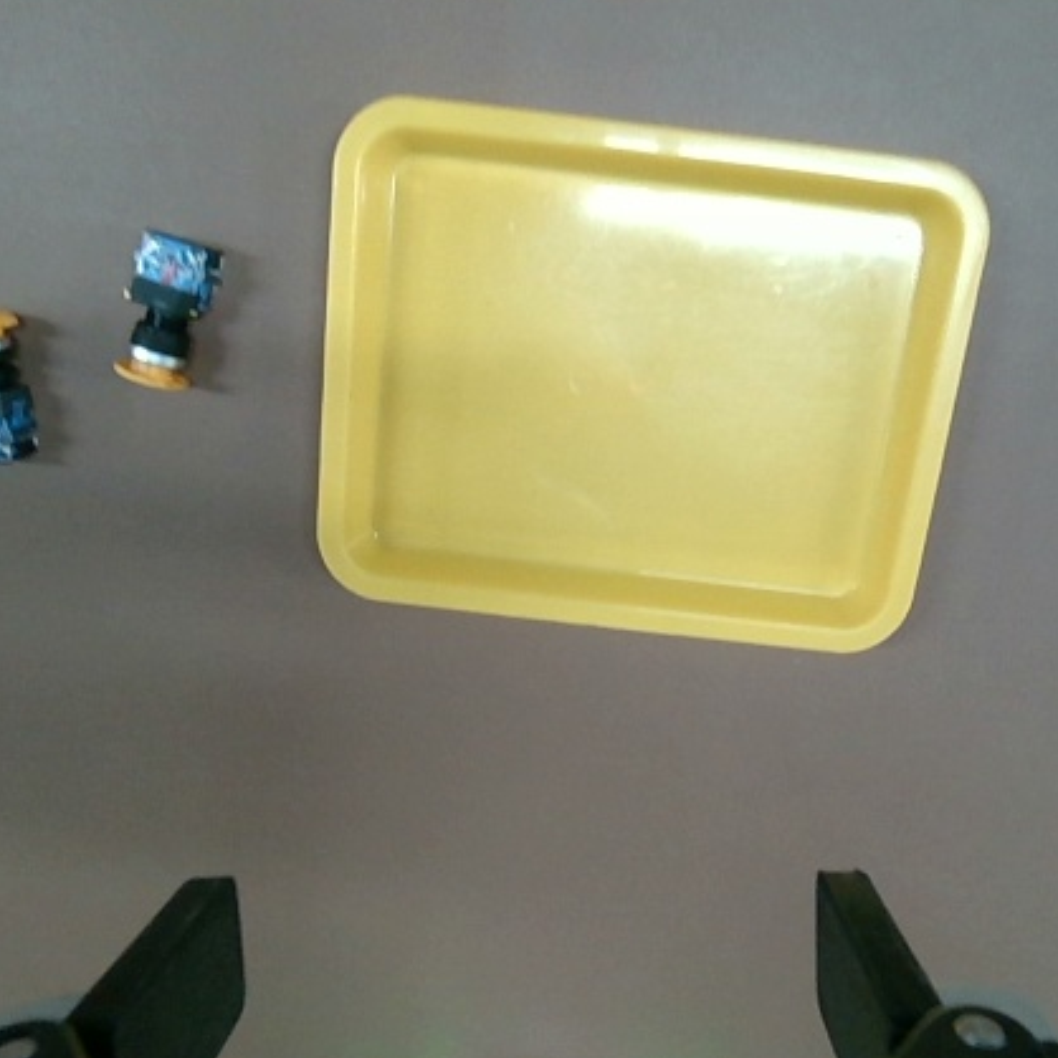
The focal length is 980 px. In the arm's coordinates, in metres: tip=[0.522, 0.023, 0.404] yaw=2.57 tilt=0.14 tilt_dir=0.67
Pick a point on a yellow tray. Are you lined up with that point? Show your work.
Yellow tray: at (641, 365)
Going straight down, the gripper lands at: (599, 462)
Offset right in the picture: about 0.024 m
Offset up in the picture: about 0.053 m
Picture right, in the arm's axes = (cos(yaw), sin(yaw)) = (cos(2.57), sin(2.57)) = (-0.841, 0.541)
Picture up, in the arm's axes = (-sin(yaw), cos(yaw)) = (-0.541, -0.841)
Move = offset right * picture right + offset up * picture up = 0.024 * (-0.841, 0.541) + 0.053 * (-0.541, -0.841) = (-0.049, -0.032) m
Goal = tip + move = (0.522, 0.023) + (-0.049, -0.032) = (0.473, -0.009) m
Length of the move = sqrt((-0.049)^2 + (-0.032)^2) = 0.059 m
Lined up (within 0.02 m)? 0.059 >= 0.02, so no
